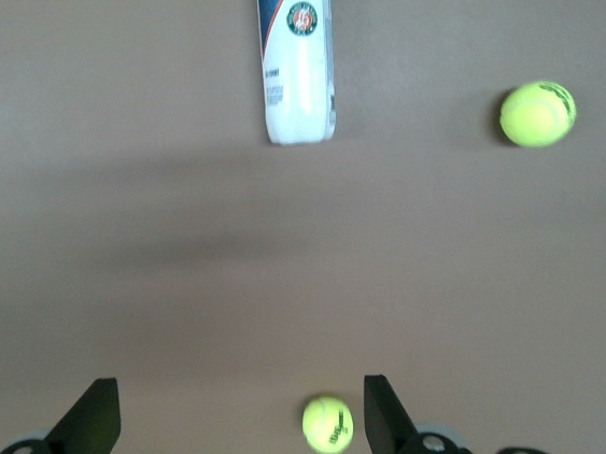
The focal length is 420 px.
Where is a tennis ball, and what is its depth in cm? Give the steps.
Position in the image: (538, 113)
Edges: (538, 82), (538, 146)
Span in pixels = 146 - 82 = 64 px
Physical span ≈ 6.5 cm
Depth = focal length · physical span / span in pixels = 420 · 6.5 / 64 = 42.7 cm
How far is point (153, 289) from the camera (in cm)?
55.3
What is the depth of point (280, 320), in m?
0.557
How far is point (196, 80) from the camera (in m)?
0.477
